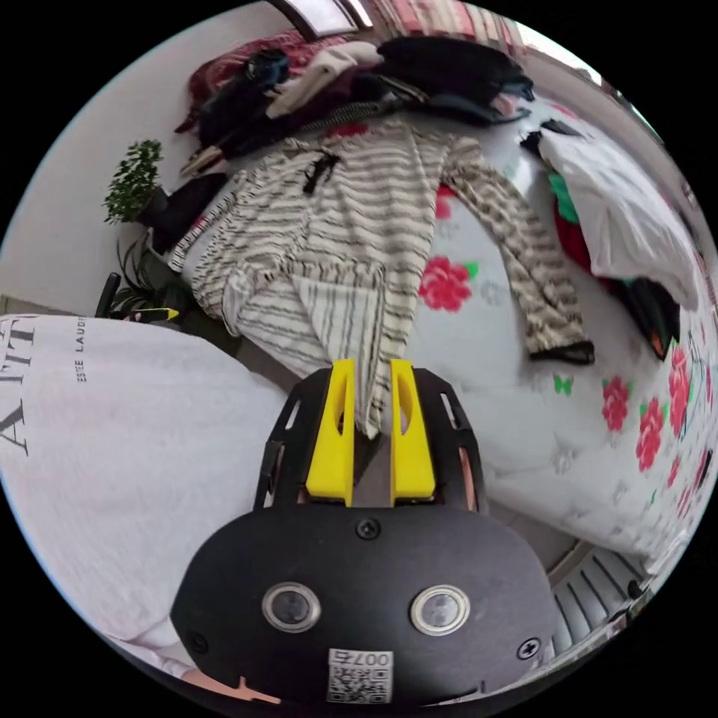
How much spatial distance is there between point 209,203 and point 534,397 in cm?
90.2

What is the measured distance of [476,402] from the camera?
20.2 centimetres

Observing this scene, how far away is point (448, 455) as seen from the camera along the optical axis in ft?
0.213

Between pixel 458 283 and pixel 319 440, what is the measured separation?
0.236m

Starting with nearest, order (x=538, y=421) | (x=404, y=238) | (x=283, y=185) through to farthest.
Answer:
(x=538, y=421), (x=404, y=238), (x=283, y=185)

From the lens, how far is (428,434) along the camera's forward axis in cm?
7.3

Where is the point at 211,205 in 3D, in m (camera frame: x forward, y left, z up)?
(0.427, 0.445, 0.488)

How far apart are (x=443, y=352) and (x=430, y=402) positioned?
5.94 inches

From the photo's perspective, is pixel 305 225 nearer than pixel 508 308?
No

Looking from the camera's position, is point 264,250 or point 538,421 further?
point 264,250

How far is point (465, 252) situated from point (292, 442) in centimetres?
27.9

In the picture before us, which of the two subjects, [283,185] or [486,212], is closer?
[486,212]

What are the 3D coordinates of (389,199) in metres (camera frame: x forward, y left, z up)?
(0.251, -0.048, 0.247)

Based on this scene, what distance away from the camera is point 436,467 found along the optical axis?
0.062m

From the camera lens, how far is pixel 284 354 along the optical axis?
0.281 metres

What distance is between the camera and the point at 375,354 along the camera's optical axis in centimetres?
23.5

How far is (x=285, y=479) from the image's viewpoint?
6.0 cm

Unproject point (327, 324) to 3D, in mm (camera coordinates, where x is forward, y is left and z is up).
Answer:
(250, 36, 50)

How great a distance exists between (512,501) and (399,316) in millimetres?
270

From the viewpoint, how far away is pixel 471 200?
0.221 meters

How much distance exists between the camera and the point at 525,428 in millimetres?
182

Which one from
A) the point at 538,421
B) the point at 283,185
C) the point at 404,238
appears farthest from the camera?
the point at 283,185

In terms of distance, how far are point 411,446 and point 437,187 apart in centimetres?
35.5
